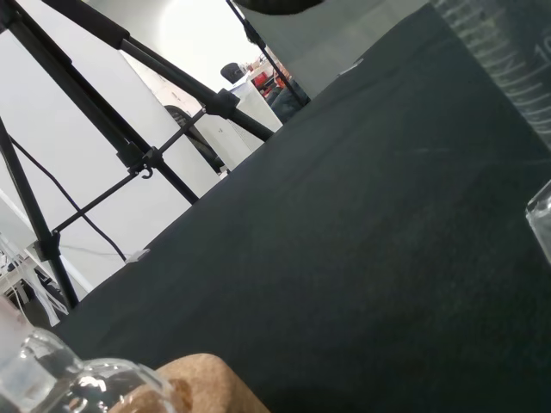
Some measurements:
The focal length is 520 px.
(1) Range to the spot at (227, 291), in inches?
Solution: 11.7 in
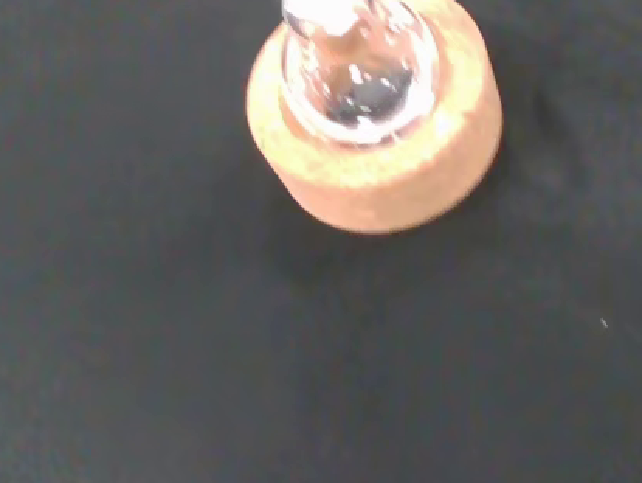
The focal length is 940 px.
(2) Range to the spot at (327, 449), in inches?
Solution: 11.0 in
